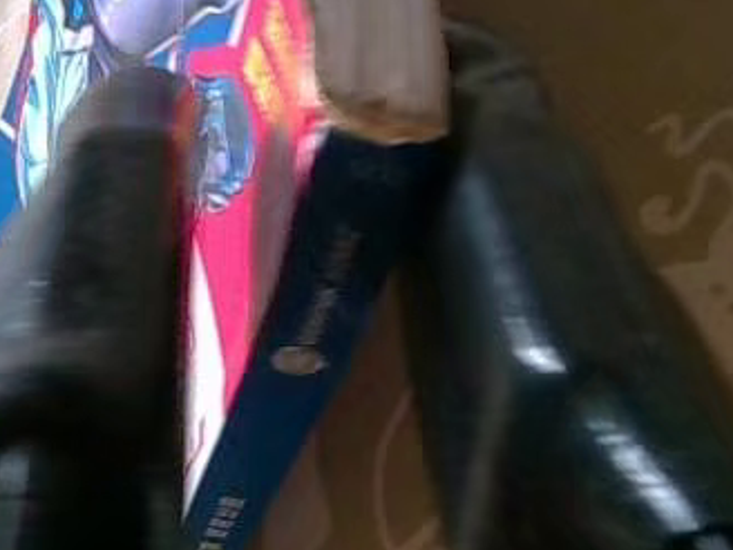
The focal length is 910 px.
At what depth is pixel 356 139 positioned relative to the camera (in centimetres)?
6.3

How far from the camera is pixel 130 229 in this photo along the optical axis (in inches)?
2.44

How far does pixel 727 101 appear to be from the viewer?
4.84 inches

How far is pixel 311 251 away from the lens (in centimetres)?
7.1

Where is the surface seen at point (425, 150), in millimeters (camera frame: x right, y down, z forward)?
(4, -9, 66)

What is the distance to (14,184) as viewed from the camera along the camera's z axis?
0.823ft

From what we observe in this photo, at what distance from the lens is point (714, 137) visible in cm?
12.4

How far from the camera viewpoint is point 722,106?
0.404ft

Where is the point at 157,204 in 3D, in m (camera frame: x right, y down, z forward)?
(-0.015, -0.005, 0.064)

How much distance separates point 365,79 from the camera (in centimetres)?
6.4

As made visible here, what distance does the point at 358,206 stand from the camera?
0.068 meters
